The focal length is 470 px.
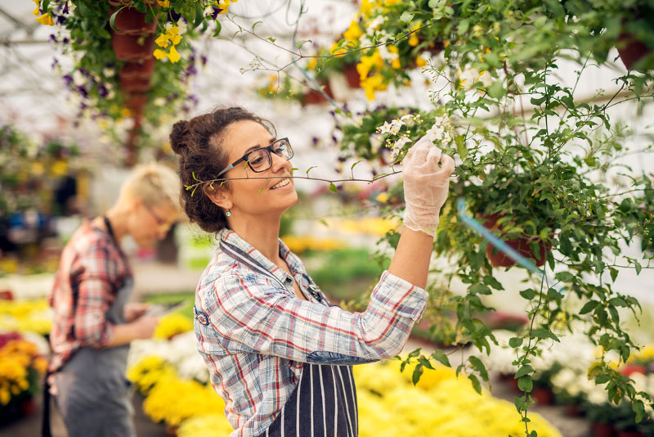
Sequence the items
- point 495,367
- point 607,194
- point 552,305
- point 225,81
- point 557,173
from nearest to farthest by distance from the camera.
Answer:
point 557,173 → point 607,194 → point 552,305 → point 495,367 → point 225,81

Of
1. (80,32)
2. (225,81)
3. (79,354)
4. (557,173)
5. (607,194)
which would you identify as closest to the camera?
(557,173)

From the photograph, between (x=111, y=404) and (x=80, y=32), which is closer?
(x=80, y=32)

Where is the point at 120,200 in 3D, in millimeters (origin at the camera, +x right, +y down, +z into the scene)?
(-960, -86, 2172)

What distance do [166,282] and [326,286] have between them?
133 inches

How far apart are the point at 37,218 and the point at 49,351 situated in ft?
25.0

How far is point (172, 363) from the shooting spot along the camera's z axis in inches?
125

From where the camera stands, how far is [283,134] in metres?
7.19

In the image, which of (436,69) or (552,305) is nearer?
(436,69)

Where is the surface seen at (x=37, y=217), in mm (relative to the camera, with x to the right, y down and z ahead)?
(-6863, -29, 11055)

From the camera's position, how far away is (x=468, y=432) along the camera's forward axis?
6.11 ft

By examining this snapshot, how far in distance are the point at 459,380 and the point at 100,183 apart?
12749 mm

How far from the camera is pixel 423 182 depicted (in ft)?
2.64

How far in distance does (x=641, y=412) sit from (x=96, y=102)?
2.59 m

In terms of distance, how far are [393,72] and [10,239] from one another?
34.1 ft

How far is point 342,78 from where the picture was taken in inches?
102

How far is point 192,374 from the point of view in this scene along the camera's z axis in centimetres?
296

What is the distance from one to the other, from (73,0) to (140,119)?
2.28m

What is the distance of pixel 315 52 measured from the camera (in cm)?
251

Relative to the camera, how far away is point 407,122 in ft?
2.95

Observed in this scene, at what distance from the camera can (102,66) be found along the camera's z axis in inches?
71.1

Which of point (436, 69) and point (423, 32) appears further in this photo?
point (423, 32)

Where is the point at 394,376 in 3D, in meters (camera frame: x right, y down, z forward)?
(0.41, 0.95, 2.83)
